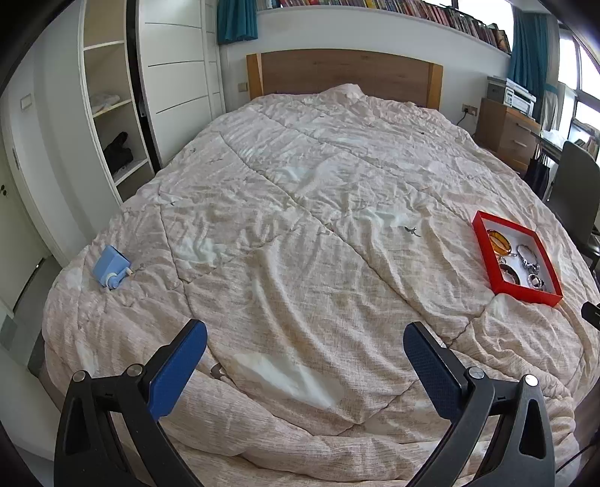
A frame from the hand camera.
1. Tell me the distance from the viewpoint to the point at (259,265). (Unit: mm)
354 millimeters, roughly.
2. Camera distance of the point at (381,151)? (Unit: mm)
I'd say 697 millimeters.
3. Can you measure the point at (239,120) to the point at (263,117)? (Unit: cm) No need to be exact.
~13 centimeters
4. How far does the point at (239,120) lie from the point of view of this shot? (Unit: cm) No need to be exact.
102 centimeters.
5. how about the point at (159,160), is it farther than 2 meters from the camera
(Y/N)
N
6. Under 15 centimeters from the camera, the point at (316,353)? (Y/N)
N
